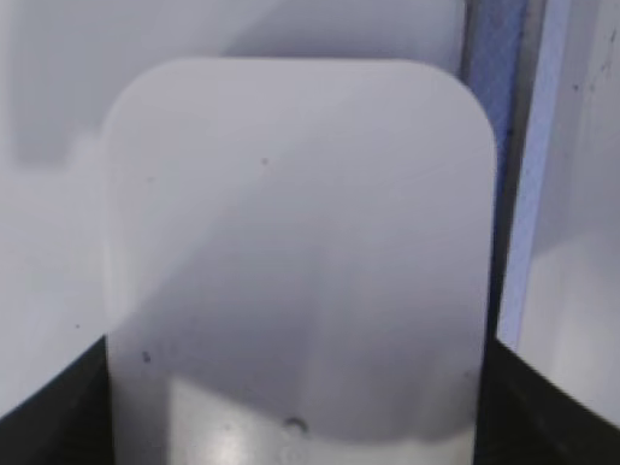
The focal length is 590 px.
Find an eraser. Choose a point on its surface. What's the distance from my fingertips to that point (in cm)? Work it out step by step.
Where the fingertips would meet: at (292, 356), depth ≈ 12.1 cm
Eraser: at (302, 290), depth ≈ 9.6 cm
Forward = object depth − fingertip depth = 9.6 − 12.1 = -2.5 cm
Right of the fingertips ≈ 0.2 cm
Down from the fingertips ≈ -1.6 cm
Total distance = √(forward² + right² + down²) = √((-2.5)² + 0.2² + (-1.6)²) = 3.0 cm
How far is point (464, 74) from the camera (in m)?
0.117
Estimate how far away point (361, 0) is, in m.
0.114
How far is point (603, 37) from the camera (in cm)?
12.2
